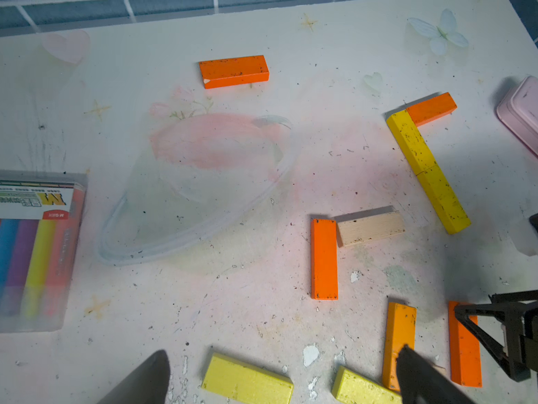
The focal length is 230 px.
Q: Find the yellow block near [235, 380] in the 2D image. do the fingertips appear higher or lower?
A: higher
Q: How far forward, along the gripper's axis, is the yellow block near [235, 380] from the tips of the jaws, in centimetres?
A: 7.7 centimetres
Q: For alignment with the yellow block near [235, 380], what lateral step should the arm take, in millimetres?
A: 47 millimetres to the left
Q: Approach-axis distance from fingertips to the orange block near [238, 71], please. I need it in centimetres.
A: 29.9 centimetres
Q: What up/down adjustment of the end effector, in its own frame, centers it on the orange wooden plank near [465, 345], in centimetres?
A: 16.3 centimetres down
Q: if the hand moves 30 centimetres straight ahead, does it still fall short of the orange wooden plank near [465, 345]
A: no
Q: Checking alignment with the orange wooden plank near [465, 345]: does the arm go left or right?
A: right
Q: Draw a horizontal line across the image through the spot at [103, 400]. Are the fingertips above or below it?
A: above
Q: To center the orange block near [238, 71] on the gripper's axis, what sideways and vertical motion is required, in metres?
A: 0.060 metres to the left and 0.113 metres up
